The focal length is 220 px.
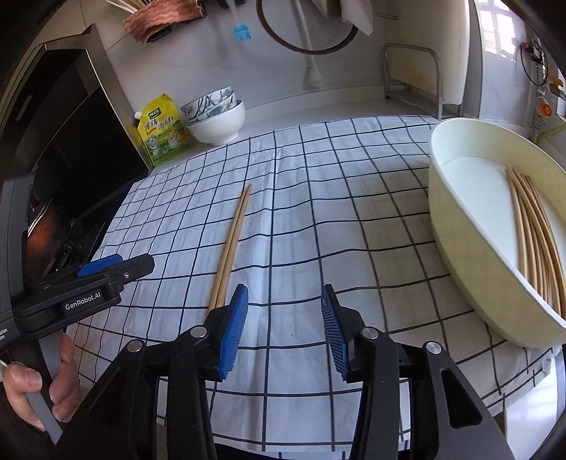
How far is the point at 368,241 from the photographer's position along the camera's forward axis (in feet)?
0.635

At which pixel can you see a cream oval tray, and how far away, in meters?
(459, 225), 0.108 meters

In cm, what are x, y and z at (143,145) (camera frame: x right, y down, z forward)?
(-37.6, -25.7, 45.0)

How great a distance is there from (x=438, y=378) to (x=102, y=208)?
0.725 metres

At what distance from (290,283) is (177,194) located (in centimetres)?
27.5

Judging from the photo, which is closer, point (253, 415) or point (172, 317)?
point (253, 415)

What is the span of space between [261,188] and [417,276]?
0.703 feet

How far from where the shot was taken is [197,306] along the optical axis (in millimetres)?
195

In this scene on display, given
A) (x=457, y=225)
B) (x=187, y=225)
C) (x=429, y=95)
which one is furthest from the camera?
(x=429, y=95)

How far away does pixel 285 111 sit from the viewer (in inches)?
18.70

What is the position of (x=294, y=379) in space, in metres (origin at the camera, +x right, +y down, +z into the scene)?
(0.007, 0.099, 0.133)

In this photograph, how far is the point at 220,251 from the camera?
0.762ft

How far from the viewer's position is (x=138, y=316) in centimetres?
20.2

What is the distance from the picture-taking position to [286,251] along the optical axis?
0.695ft

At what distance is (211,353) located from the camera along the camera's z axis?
0.227 ft

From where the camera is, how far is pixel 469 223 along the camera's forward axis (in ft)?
0.310

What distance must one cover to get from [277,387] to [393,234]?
0.169 meters

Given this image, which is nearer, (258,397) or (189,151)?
(258,397)
